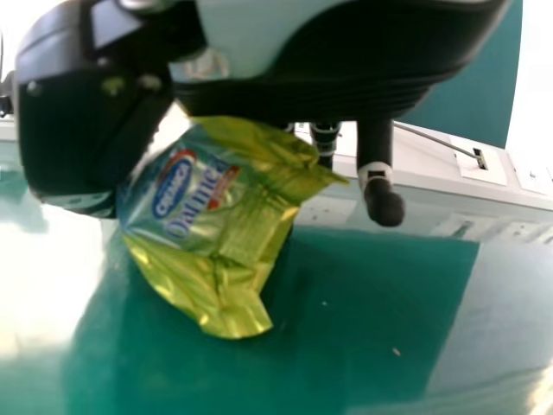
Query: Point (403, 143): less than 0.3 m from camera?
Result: No.
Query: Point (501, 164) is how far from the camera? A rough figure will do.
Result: About 0.52 m.
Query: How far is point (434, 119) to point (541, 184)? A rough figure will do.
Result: About 0.26 m.
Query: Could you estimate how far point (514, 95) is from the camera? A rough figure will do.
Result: About 0.55 m.
